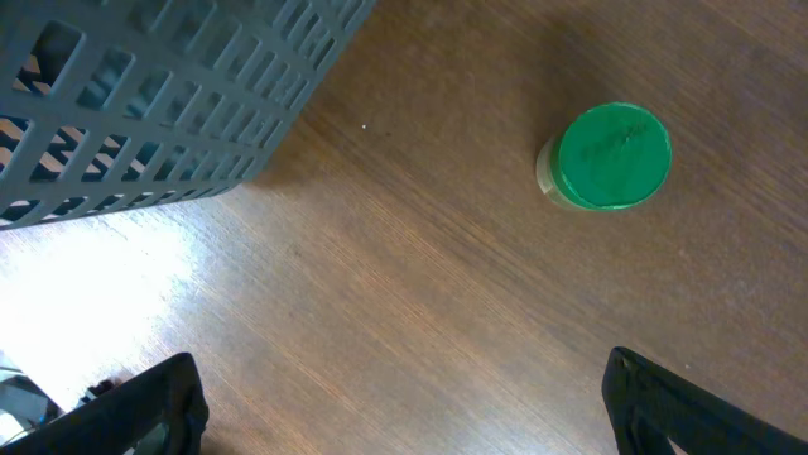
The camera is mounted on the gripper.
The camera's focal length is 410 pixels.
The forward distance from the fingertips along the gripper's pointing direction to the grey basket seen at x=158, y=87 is 120 millimetres.
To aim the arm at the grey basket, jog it 110 millimetres left and 49 millimetres up.
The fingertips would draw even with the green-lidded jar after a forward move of 174 millimetres.
